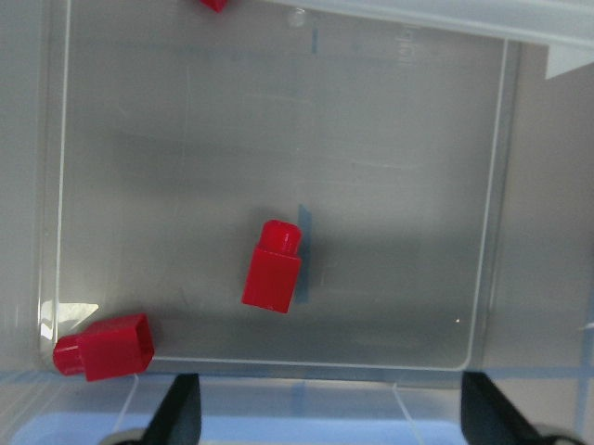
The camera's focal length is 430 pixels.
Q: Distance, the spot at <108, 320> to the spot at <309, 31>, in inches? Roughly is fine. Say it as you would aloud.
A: Ten inches
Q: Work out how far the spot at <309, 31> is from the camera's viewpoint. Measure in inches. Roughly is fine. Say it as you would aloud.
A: Twelve inches
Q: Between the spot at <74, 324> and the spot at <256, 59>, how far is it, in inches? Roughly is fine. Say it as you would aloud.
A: Nine inches
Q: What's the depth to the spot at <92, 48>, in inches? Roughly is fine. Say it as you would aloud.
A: Eleven inches
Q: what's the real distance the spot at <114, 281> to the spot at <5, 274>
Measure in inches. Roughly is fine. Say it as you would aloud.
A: Three inches
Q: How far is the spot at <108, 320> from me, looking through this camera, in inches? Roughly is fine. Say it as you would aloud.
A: Twelve inches
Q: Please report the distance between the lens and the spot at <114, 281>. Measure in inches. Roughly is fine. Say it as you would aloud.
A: Twelve inches
